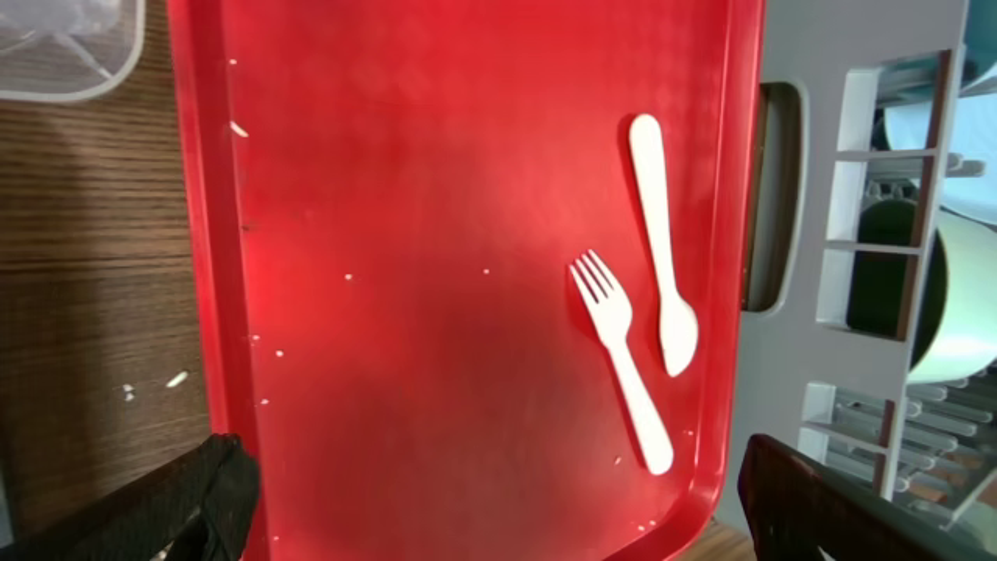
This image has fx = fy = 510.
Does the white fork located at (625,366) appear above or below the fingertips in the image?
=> In the image, the white fork located at (625,366) is above the fingertips.
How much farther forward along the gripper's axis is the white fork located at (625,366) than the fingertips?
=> About 16.2 cm.
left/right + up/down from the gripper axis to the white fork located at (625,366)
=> You'd move 7.1 cm right and 9.5 cm down.
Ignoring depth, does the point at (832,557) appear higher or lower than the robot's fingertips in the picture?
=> The point at (832,557) is lower in the picture.
